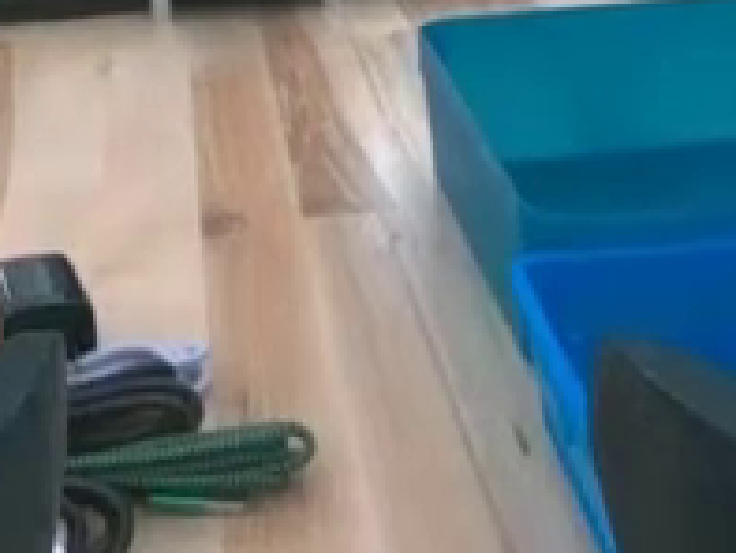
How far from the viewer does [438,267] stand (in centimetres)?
47.9

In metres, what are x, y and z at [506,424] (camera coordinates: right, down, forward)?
(0.042, 0.046, 0.398)

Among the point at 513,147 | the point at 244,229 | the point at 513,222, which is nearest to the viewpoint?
the point at 513,222

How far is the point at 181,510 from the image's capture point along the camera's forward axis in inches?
14.15

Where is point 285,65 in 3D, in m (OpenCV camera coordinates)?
(-0.047, -0.118, 0.668)

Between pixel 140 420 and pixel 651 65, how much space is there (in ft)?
0.967

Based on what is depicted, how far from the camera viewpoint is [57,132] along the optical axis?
0.595 meters

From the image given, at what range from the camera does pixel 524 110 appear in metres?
0.548

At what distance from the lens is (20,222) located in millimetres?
514

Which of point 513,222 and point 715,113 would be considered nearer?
point 513,222

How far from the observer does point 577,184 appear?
1.768 ft

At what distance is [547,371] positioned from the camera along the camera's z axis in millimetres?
341

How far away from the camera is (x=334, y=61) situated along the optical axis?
666 mm

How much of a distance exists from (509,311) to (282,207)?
134mm

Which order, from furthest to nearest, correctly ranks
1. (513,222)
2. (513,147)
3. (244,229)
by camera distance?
(513,147), (244,229), (513,222)

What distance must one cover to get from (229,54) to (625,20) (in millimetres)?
240

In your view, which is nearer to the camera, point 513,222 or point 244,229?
point 513,222

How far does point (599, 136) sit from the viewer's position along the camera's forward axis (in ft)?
1.836

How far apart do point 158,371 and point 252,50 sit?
0.338 meters

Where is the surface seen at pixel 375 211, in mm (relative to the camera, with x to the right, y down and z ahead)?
(2, -28, 519)

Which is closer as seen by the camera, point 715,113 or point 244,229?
point 244,229

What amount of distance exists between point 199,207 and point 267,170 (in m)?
0.043

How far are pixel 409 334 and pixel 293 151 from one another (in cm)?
16.1
